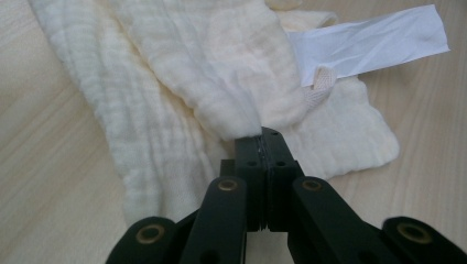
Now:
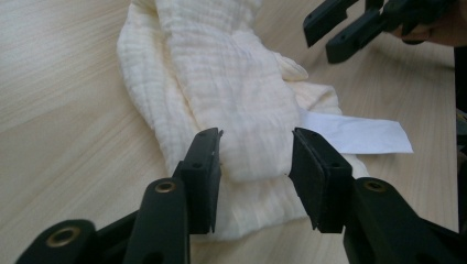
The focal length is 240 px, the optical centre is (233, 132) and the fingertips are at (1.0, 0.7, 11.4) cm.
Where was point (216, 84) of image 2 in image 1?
[174, 22]
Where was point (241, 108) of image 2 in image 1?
[211, 55]
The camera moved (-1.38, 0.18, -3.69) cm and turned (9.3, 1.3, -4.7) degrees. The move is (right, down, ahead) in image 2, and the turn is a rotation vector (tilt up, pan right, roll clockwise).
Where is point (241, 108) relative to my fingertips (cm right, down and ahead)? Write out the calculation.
Match in image 1: (211, 55)
Lens distortion: small
Without the rotation = (211, 55) rotated by (-9.3, -1.3, 4.7) degrees = (211, 94)
Parallax in x = 211 - 241 = -30 px
Pixels from centre = 211 - 233 = -22 px
Depth = (focal length · move right - pixels from centre · move ahead) / parallax = (240 · (-1.38) - (-22) · (-3.69)) / (-30) = (-331.2 - 81.18) / (-30) = -412.38 / (-30) = 13.7 cm
Right of the camera = (x - centre x) · depth / focal length = (241 - 233) · 13.7 / 240 = 0.5 cm
Down from the camera = (y - centre y) · depth / focal length = (108 - 132) · 13.7 / 240 = -1.4 cm
From the fingertips = (right, down, depth) - fingertips = (0.5, -1.4, 13.7) - (1.0, 0.7, 11.4) = (-0.5, -2.1, 2.3) cm
Between the fingers? no
